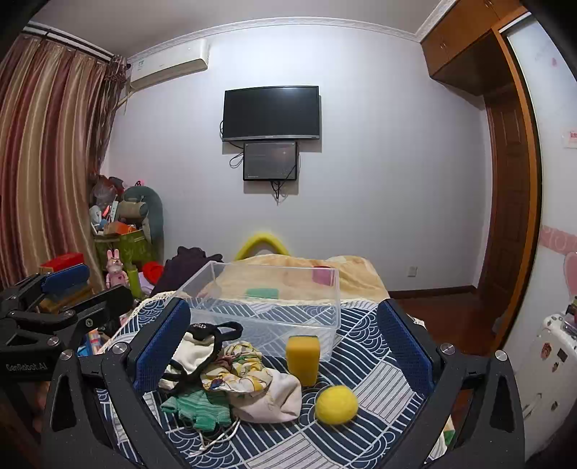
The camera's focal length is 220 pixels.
Where in the image do you see a yellow ball, and how far from the camera (in millimeters)? (Use "n/a" if it's out of view.)
(336, 403), 187 millimetres
Give a pixel on a yellow sponge, and its distance along the optical axis in millimeters. (Use "n/a" if it's out of view.)
(303, 360), 228 millimetres
